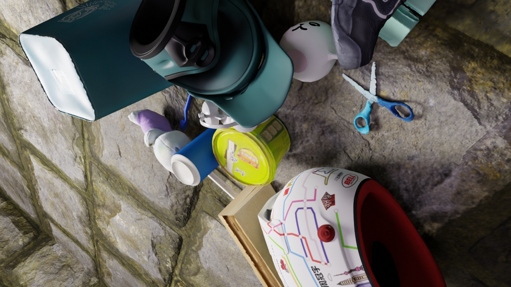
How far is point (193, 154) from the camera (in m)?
0.758
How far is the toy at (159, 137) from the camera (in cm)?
88.0
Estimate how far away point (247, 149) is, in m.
0.682
